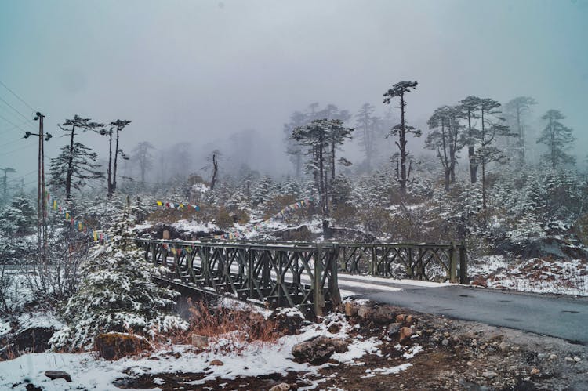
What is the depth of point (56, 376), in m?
5.36
